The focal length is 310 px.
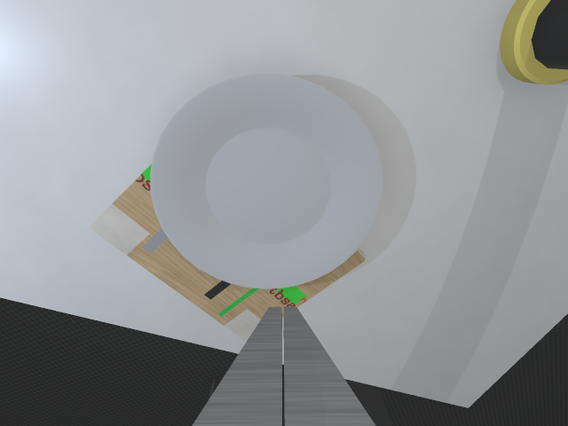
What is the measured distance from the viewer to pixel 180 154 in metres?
0.301

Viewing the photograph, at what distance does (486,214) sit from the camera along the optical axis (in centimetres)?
36.5

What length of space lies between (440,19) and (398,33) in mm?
37

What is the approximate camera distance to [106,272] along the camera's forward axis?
1.245 ft

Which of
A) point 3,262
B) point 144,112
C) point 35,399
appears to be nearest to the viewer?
point 144,112

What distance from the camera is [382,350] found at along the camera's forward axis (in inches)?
18.20

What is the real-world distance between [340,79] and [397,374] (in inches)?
17.50

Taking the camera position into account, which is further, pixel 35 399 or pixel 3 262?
pixel 35 399

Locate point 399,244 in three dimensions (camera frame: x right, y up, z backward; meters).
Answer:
(0.140, -0.038, -0.379)

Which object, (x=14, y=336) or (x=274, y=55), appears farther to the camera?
(x=14, y=336)

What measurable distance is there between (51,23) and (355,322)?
462 mm

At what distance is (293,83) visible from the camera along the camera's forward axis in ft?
0.886

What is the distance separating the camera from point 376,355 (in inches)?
18.39

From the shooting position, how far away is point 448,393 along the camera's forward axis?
1.696ft

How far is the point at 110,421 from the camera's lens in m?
1.988

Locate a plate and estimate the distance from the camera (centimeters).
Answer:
(266,181), 32.9 centimeters

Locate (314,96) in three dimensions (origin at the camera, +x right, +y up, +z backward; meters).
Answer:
(0.027, 0.103, -0.277)

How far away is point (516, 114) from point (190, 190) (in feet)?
1.112
